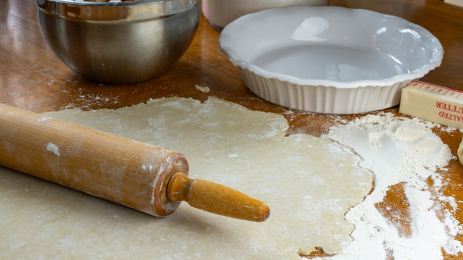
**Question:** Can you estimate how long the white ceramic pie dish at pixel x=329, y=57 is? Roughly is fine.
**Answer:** 27 centimeters.

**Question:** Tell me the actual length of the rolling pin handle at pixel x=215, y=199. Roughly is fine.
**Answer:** 9 centimeters.

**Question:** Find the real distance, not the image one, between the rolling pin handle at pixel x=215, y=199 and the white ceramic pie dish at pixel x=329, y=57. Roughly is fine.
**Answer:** 35 centimeters.

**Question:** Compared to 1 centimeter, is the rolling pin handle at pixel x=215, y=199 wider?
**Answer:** Yes.

